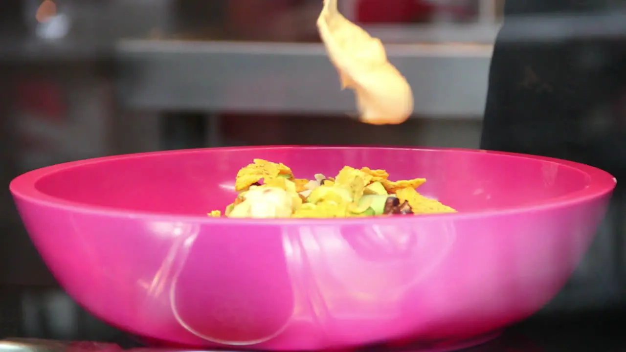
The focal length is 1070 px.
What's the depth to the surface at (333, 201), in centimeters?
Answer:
54.2 cm
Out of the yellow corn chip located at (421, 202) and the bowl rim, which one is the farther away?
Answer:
the yellow corn chip
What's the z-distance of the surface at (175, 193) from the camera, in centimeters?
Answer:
62.9 cm
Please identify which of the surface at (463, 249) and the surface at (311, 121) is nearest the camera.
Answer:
the surface at (463, 249)
